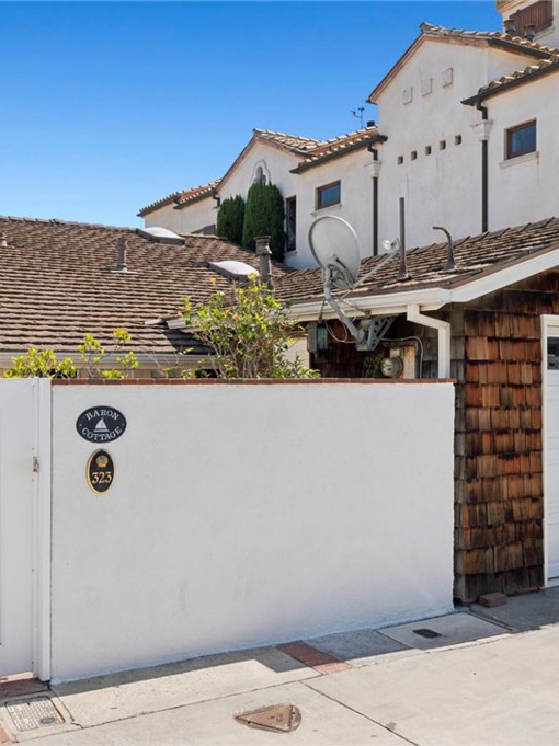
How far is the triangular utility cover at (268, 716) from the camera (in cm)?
409.6
